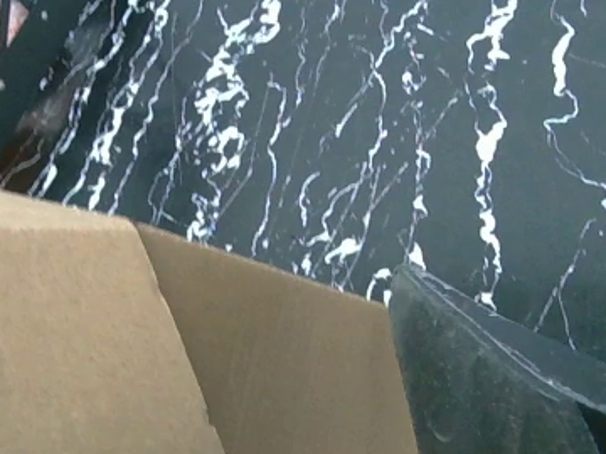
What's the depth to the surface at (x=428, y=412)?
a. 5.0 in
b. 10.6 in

a. 5.0 in

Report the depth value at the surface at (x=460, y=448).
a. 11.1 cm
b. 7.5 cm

a. 11.1 cm

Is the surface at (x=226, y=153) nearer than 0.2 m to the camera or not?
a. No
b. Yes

a. No

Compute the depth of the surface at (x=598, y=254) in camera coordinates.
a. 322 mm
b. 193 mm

a. 322 mm

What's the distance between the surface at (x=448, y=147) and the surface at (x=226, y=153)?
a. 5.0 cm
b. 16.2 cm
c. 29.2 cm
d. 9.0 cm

b. 16.2 cm

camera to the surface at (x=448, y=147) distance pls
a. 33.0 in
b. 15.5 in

b. 15.5 in

